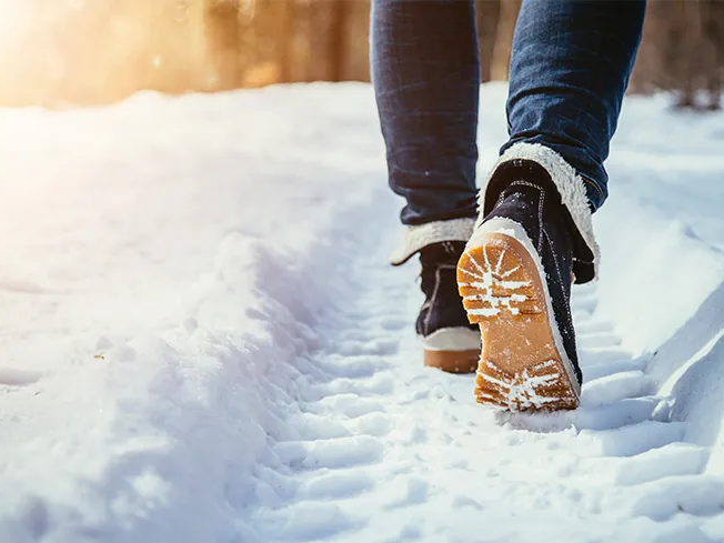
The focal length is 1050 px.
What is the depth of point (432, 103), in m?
1.246
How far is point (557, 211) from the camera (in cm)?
108.1
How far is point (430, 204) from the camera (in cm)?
128.5
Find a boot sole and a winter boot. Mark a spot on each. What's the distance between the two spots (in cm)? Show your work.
Boot sole: pixel (514, 325), depth: about 105.0 cm
Winter boot: pixel (528, 280), depth: about 102.3 cm
Offset across the image: about 4.6 cm
Depth offset = 105.0 - 102.3 = 2.7 cm
Distance = sqrt(offset across the image^2 + depth offset^2) = sqrt(4.6^2 + 2.7^2) = 5.3 cm
